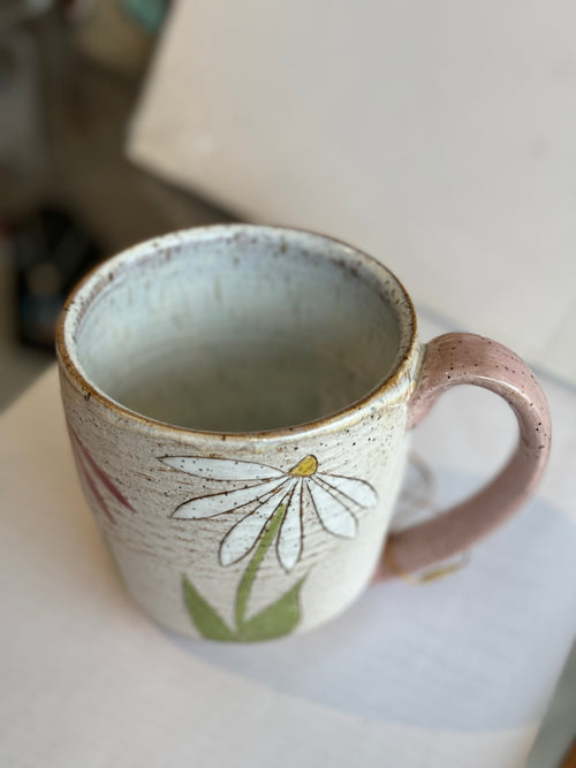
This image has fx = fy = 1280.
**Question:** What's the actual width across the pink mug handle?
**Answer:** 3.6 cm

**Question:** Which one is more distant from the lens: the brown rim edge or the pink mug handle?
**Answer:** the pink mug handle

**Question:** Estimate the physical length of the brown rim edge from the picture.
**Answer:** 8.5 cm

